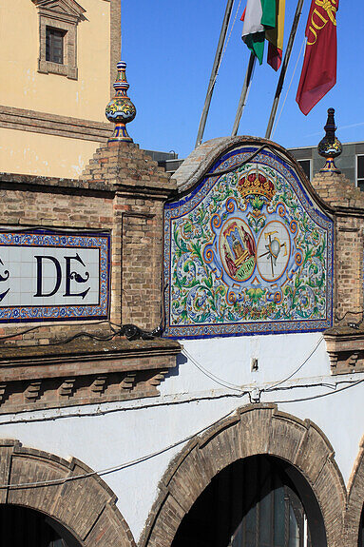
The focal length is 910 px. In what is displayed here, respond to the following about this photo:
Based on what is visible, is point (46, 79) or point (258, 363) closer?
point (258, 363)

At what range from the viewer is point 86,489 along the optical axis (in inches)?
365

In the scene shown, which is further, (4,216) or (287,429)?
(287,429)

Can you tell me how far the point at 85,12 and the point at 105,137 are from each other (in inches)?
126

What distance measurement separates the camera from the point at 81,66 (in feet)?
74.8

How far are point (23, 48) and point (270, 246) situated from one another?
472 inches

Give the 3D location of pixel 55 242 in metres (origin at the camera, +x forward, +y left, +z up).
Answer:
(9.11, 1.28, 0.32)

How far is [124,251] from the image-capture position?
32.1 ft

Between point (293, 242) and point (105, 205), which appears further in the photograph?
point (293, 242)

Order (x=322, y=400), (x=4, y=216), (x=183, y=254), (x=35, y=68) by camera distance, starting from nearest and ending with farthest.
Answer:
(x=4, y=216), (x=183, y=254), (x=322, y=400), (x=35, y=68)

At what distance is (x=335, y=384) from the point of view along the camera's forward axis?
41.6ft

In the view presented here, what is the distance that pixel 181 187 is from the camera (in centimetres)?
1045

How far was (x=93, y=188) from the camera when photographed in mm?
9499

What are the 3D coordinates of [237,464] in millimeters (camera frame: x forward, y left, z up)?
(13217, -797, -2773)

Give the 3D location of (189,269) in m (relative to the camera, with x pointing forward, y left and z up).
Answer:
(10.64, -0.09, 0.04)

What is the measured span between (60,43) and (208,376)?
1416 cm

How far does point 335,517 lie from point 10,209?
675 cm

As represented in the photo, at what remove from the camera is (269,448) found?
38.0 feet

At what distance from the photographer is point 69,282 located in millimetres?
9264

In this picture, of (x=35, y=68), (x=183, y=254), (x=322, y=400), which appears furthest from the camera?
(x=35, y=68)

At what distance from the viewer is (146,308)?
9989 mm

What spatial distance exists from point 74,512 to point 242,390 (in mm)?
2922

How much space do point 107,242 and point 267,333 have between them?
2932 millimetres
